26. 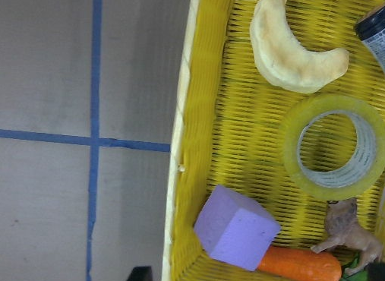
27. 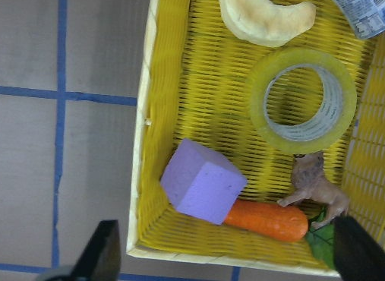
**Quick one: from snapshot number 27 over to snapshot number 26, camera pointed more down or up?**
up

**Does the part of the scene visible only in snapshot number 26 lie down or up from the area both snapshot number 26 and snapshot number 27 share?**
up

